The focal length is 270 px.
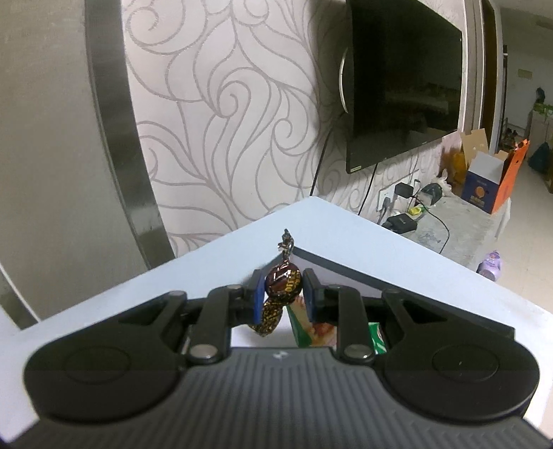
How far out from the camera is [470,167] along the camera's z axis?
1.08 metres

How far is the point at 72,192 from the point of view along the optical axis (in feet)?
1.04

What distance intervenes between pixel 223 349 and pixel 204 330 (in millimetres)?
12

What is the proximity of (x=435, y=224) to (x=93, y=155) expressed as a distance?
1210mm

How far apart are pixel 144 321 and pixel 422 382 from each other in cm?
8.6

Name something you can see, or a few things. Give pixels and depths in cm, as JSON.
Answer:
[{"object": "green snack bag", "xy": [300, 329], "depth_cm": 21.0}, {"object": "dark television", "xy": [401, 81], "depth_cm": 61.6}, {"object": "pale blue table", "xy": [419, 262], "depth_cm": 34.8}, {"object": "dark-walled box", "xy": [348, 273], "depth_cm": 29.8}, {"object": "brown wrapped candy", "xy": [282, 281], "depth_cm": 13.3}]

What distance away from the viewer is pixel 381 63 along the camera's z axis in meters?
0.54

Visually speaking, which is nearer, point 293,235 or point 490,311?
point 490,311

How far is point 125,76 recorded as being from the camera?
11.39 inches

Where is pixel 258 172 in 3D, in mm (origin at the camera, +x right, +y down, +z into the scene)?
(-40, -116, 583)

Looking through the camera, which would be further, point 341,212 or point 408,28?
point 408,28

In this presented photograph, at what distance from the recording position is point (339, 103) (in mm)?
636

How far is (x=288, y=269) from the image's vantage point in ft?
0.45

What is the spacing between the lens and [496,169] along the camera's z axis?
0.94 meters

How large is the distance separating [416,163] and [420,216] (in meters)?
0.24

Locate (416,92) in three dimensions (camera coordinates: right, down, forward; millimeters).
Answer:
(454, -423, 688)

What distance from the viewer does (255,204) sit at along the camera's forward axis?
2.026 feet

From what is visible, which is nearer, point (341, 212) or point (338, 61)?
point (341, 212)
